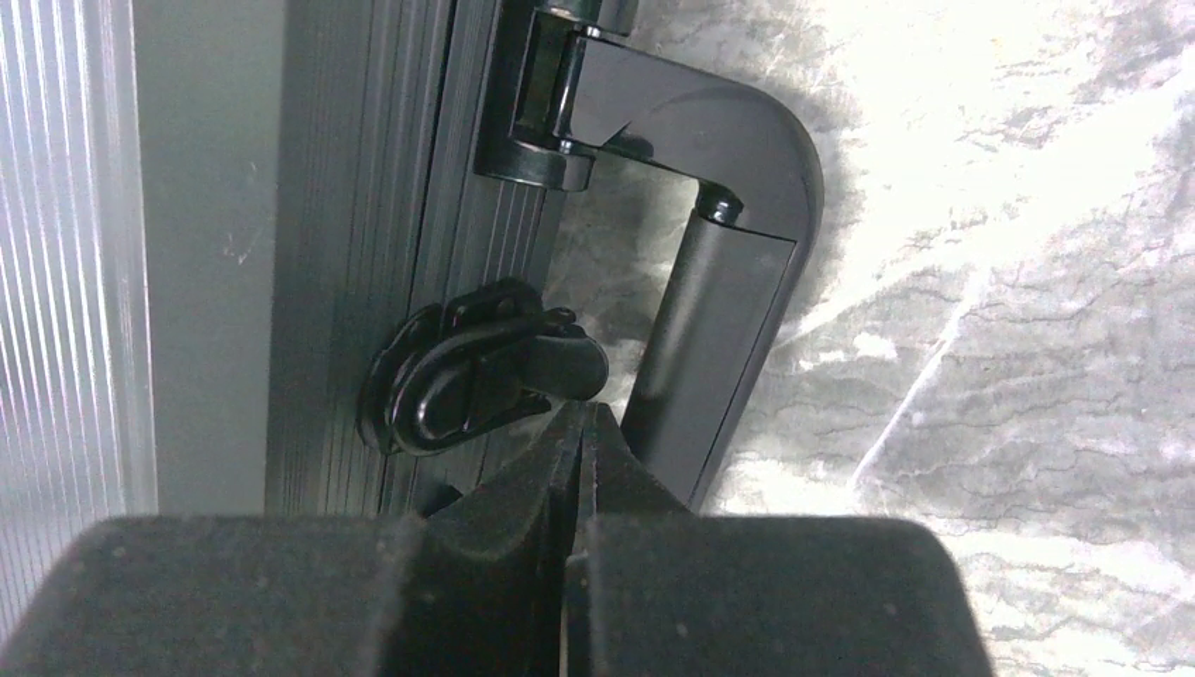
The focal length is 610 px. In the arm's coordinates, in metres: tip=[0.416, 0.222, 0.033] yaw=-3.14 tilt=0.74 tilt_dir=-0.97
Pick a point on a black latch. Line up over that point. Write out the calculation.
Black latch: pixel (472, 370)
Where the gripper would land: (624, 384)
Offset right in the image ~ -0.007 m
Offset up in the image ~ 0.019 m
Image right, in the arm's axes = (cos(yaw), sin(yaw)) = (cos(-3.14), sin(-3.14)) = (-1.000, -0.002)
Image up, in the arm's axes = (-sin(yaw), cos(yaw)) = (0.002, -1.000)
Move = offset right * image right + offset up * image up = -0.007 * (-1.000, -0.002) + 0.019 * (0.002, -1.000) = (0.007, -0.019) m
Goal = tip + move = (0.416, 0.222) + (0.007, -0.019) = (0.423, 0.203) m
Distance to move = sqrt(0.007**2 + (-0.019)**2) = 0.02025 m
Lined up already (within 0.02 m)? 0.02025 >= 0.02, so no
